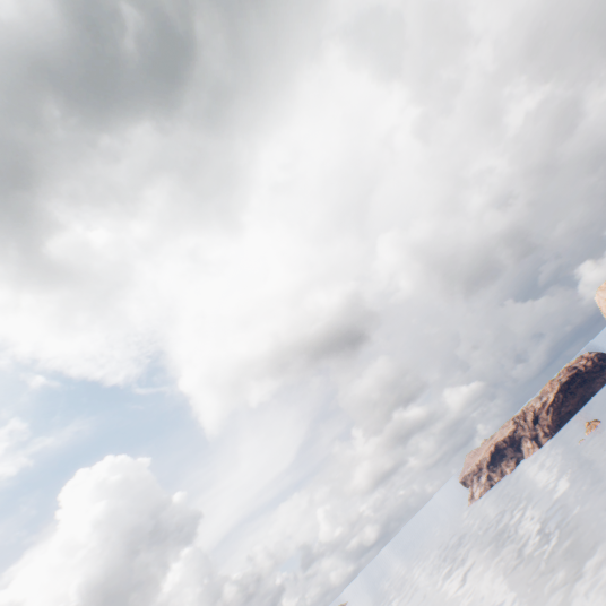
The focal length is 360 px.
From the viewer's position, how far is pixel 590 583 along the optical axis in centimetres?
5711

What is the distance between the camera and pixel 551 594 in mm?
63597

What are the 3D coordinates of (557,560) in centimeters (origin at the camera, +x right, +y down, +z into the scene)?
(4960, 5052, 7126)

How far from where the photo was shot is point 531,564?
258ft

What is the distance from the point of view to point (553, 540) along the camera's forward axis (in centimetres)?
7950

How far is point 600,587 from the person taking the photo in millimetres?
54595

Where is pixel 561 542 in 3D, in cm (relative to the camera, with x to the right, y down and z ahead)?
(5359, 5009, 7608)

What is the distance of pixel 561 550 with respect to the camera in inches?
2892

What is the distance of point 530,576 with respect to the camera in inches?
2951

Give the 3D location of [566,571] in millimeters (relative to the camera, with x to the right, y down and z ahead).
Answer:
(47147, 48397, 65419)

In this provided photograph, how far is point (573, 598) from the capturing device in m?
57.5

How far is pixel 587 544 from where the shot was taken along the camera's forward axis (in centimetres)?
6726
